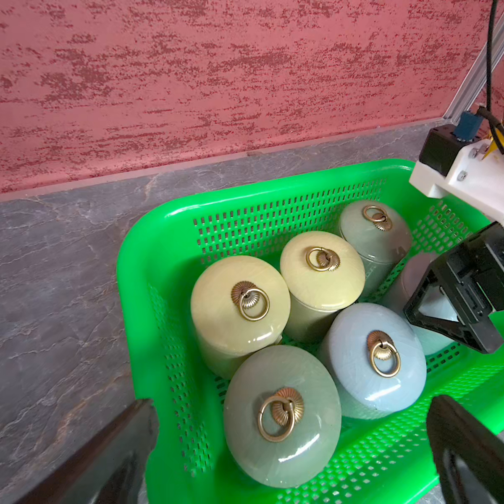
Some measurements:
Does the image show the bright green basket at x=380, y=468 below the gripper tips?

yes

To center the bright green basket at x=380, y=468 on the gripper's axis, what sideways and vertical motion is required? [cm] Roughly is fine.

right: 6 cm; down: 12 cm

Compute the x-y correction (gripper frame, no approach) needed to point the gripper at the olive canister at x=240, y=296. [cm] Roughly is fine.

left: 4 cm; down: 4 cm

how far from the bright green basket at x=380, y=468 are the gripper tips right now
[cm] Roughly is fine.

14 cm

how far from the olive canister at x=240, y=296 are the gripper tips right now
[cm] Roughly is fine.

13 cm

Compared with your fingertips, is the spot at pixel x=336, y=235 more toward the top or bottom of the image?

top

